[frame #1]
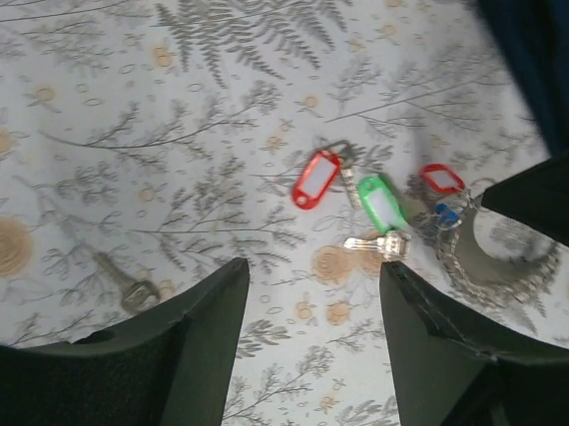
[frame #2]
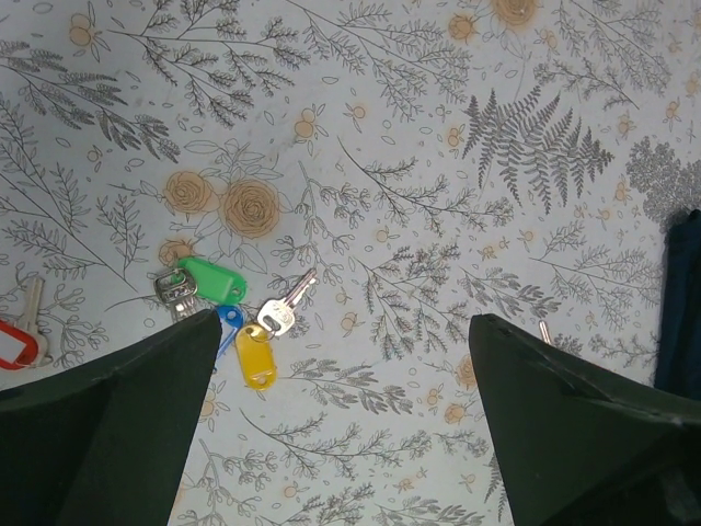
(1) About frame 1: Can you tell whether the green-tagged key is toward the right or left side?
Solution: right
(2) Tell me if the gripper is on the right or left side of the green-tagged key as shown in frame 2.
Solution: right
